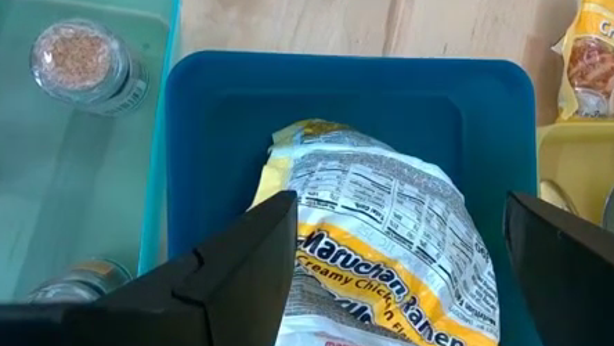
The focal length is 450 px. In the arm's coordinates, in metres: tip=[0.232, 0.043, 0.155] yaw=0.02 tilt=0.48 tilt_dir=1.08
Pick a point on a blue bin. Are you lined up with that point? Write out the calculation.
Blue bin: pixel (347, 85)
Spot straight below the gripper: (342, 188)
Offset right in the picture: about 0.019 m
Offset up in the picture: about 0.057 m
Picture right, in the arm's axes = (cos(yaw), sin(yaw)) = (cos(0.02), sin(0.02)) = (1.000, 0.020)
Picture up, in the arm's axes = (-sin(yaw), cos(yaw)) = (-0.020, 1.000)
Move = offset right * picture right + offset up * picture up = 0.019 * (1.000, 0.020) + 0.057 * (-0.020, 1.000) = (0.018, 0.057) m
Target = tip + move = (0.232, 0.043) + (0.018, 0.057) = (0.250, 0.100) m
Distance to move = sqrt(0.018^2 + 0.057^2) = 0.060 m
Lined up (within 0.02 m)? 0.060 >= 0.02, so no
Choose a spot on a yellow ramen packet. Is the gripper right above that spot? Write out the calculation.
Yellow ramen packet: pixel (387, 238)
Spot straight below the gripper: (342, 188)
Offset right in the picture: about 0.018 m
Offset up in the picture: about -0.019 m
Picture right, in the arm's axes = (cos(yaw), sin(yaw)) = (cos(0.02), sin(0.02)) = (1.000, 0.020)
Picture up, in the arm's axes = (-sin(yaw), cos(yaw)) = (-0.020, 1.000)
Move = offset right * picture right + offset up * picture up = 0.018 * (1.000, 0.020) + (-0.019) * (-0.020, 1.000) = (0.018, -0.019) m
Target = tip + move = (0.232, 0.043) + (0.018, -0.019) = (0.250, 0.024) m
Distance to move = sqrt(0.018^2 + (-0.019)^2) = 0.026 m
Lined up (within 0.02 m)? 0.026 >= 0.02, so no
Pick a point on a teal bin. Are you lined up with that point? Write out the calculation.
Teal bin: pixel (0, 154)
Spot straight below the gripper: (342, 188)
Offset right in the picture: about -0.166 m
Offset up in the picture: about 0.015 m
Picture right, in the arm's axes = (cos(yaw), sin(yaw)) = (cos(0.02), sin(0.02)) = (1.000, 0.020)
Picture up, in the arm's axes = (-sin(yaw), cos(yaw)) = (-0.020, 1.000)
Move = offset right * picture right + offset up * picture up = -0.166 * (1.000, 0.020) + 0.015 * (-0.020, 1.000) = (-0.166, 0.012) m
Target = tip + move = (0.232, 0.043) + (-0.166, 0.012) = (0.066, 0.055) m
Distance to move = sqrt((-0.166)^2 + 0.012^2) = 0.166 m
Lined up (within 0.02 m)? 0.166 >= 0.02, so no
